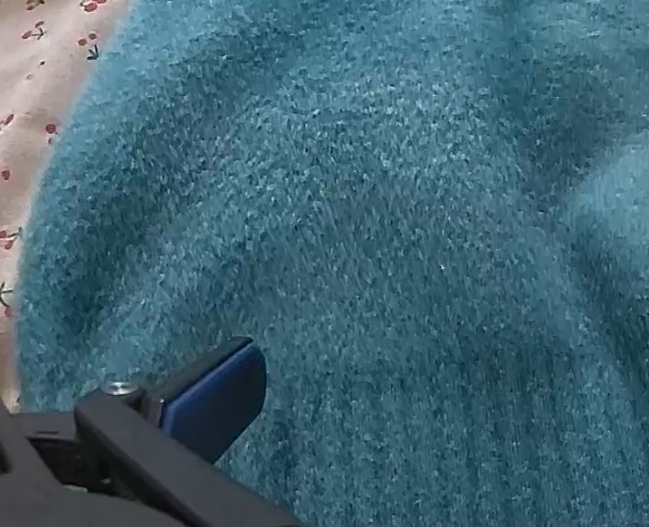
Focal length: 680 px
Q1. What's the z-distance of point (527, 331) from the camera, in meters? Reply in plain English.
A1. It's about 0.173 m away.

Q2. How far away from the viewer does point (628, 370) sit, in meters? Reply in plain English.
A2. Approximately 0.164 m.

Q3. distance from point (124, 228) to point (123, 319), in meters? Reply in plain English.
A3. It comes to 0.030 m.

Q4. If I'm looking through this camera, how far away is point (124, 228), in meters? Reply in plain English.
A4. 0.206 m.

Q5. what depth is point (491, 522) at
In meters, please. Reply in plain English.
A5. Approximately 0.153 m.

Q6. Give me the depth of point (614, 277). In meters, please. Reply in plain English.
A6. Close to 0.172 m.

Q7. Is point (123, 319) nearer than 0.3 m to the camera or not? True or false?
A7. True.

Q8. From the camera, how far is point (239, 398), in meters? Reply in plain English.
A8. It's about 0.138 m away.

